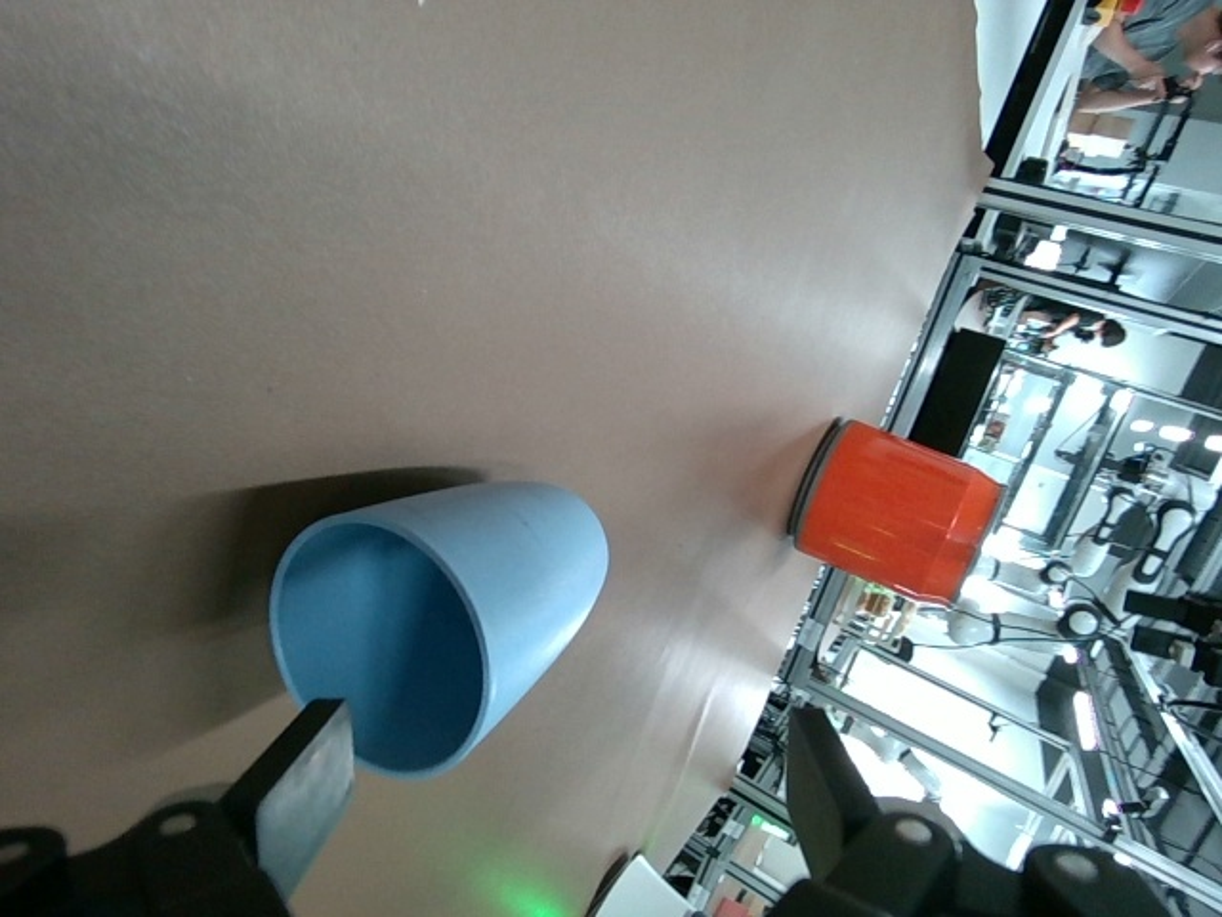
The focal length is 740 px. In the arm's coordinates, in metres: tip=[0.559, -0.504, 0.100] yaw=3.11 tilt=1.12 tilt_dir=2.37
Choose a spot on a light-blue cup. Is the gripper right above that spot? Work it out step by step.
Light-blue cup: pixel (422, 610)
Going straight down, the gripper lands at: (255, 548)
Gap right in the image ≈ 0.034 m
Gap up in the image ≈ -0.056 m
Image right, in the arm's axes = (cos(yaw), sin(yaw)) = (cos(3.11), sin(3.11)) = (-1.000, 0.032)
Image up, in the arm's axes = (-sin(yaw), cos(yaw)) = (-0.032, -1.000)
Move = gap right · image right + gap up · image up = 0.034 · (-1.000, 0.032) + (-0.056) · (-0.032, -1.000) = (-0.032, 0.057) m
New position = tip + move = (0.559, -0.504) + (-0.032, 0.057) = (0.527, -0.447) m
Length of the move = √((-0.032)² + 0.057²) = 0.065 m
Lined up (within 0.02 m)? 0.065 ≥ 0.02, so no
